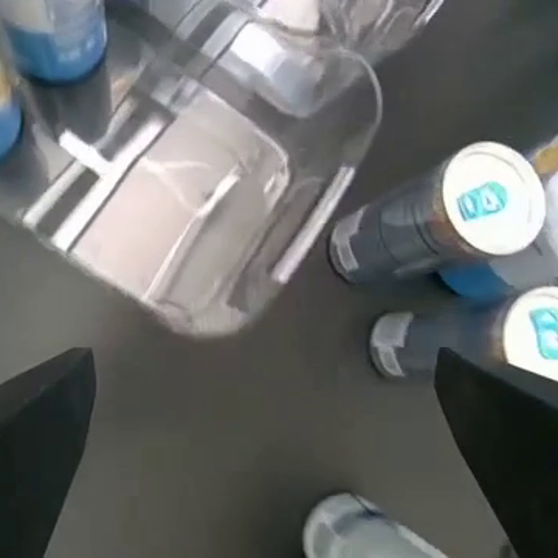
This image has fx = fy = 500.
Question: What's the actual width across the silver-topped soda can @ [464, 216] (mm)? Answer in JSON.
Answer: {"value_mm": 45}

Question: How far from the camera would you say the blue-tabbed can @ [53, 28] is (mm)? Answer in JSON.
Answer: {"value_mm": 269}

Question: How far is the silver-topped soda can @ [464, 216] from where the picture was taken (mm)? Answer in JSON.
Answer: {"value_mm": 223}

